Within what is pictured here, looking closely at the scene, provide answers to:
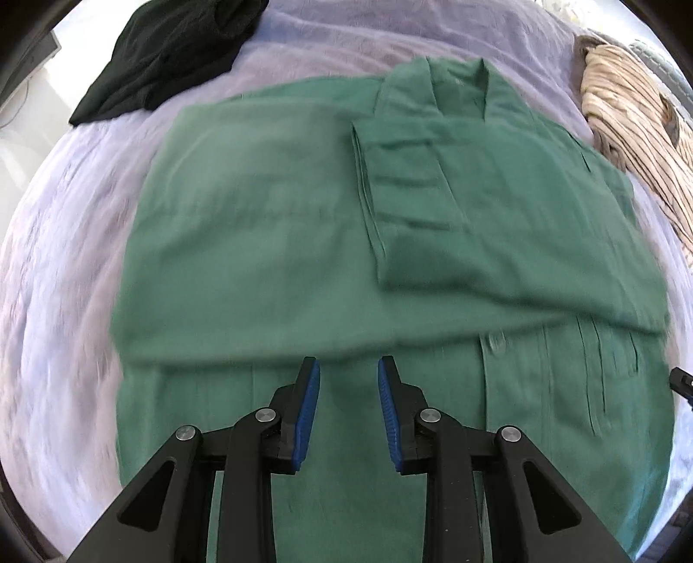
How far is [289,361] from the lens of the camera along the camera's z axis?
0.410 ft

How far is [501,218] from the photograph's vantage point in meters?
0.15

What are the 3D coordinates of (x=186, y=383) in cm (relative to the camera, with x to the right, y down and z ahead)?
(-8.3, 4.7, 11.7)

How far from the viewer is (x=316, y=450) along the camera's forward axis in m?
0.11

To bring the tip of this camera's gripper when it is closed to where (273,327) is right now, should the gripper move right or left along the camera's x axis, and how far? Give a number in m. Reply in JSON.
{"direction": "left", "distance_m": 0.036}

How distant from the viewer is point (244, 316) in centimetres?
12.9

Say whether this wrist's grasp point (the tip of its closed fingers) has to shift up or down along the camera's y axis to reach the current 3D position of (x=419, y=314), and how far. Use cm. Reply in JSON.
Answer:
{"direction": "up", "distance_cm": 2.4}

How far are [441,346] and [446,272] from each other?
0.04 m

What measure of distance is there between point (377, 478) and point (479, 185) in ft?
0.62

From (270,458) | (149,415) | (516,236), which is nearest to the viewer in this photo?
(270,458)

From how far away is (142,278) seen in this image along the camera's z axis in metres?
0.13

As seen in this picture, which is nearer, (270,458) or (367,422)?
(270,458)

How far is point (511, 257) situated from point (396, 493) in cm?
14.8

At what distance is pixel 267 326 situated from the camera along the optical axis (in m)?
0.13

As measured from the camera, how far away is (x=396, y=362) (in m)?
0.13

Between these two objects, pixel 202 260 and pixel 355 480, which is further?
pixel 202 260

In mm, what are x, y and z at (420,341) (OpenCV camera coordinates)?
(38, 24, 129)

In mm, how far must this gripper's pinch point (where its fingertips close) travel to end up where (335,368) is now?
6

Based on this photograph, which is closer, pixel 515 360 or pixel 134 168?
pixel 515 360

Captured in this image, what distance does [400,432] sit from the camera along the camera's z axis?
2.70 inches

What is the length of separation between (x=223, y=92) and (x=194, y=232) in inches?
7.45

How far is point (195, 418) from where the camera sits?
0.11 meters

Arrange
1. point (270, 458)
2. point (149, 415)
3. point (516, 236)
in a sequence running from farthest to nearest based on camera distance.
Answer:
point (516, 236), point (149, 415), point (270, 458)

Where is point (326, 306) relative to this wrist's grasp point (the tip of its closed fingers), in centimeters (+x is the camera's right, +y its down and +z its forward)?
(-0.9, -2.9, 0.4)

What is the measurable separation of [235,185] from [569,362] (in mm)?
246

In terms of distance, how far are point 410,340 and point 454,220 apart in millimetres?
77

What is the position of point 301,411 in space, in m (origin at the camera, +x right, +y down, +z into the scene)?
(-0.014, 0.036, 0.077)
